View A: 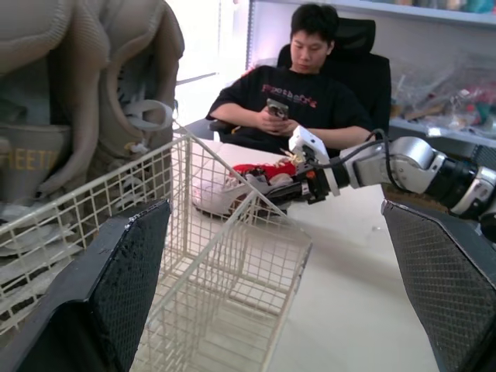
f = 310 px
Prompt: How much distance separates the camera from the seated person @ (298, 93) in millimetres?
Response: 1219

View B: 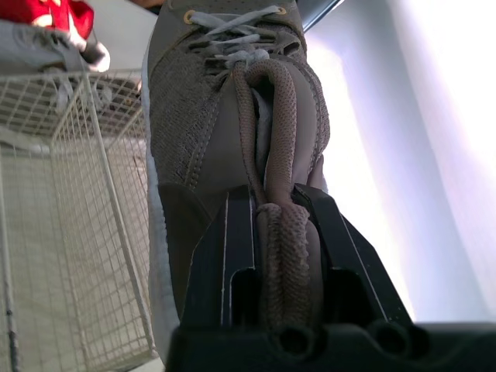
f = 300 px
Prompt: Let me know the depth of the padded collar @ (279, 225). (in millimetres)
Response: 70

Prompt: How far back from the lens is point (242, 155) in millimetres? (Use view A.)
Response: 733

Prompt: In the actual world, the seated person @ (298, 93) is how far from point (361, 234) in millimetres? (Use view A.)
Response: 842

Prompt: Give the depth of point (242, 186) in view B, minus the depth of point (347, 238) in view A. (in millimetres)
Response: -399

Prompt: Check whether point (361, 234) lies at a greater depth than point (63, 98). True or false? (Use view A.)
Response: true

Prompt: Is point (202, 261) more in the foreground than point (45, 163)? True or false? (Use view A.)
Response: false

